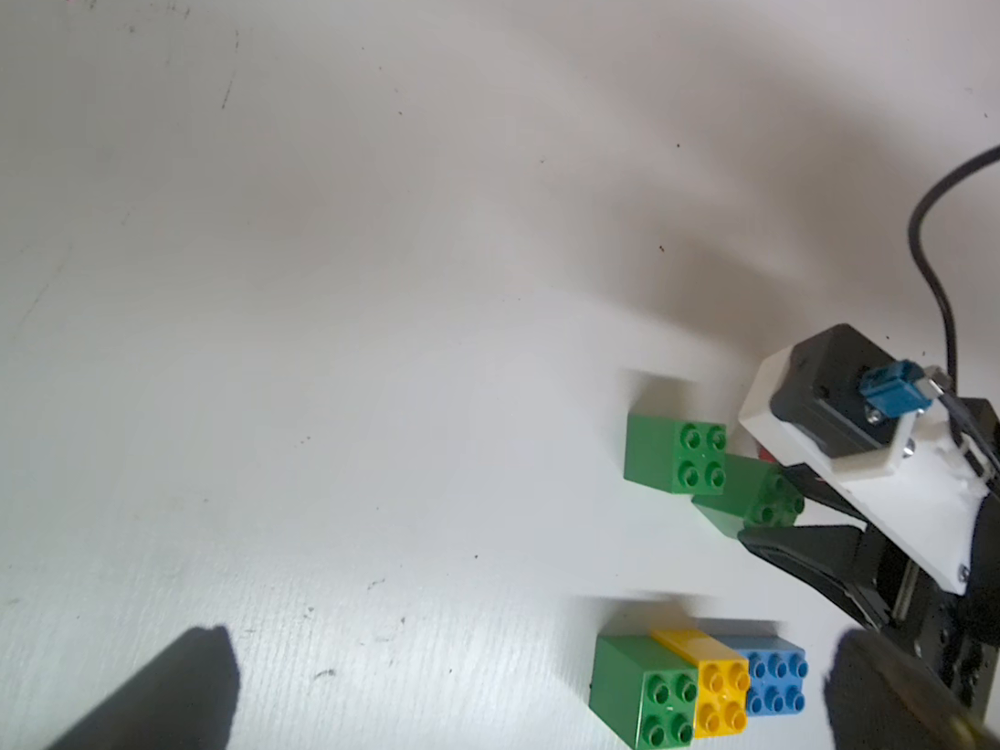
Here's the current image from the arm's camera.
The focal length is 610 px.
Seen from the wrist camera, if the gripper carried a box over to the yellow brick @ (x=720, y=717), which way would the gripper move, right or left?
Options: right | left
right
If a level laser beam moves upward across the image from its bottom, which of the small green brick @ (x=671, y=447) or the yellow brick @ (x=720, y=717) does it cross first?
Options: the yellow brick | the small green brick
the yellow brick
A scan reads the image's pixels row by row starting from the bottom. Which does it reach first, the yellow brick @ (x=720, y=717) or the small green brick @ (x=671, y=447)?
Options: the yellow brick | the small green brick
the yellow brick
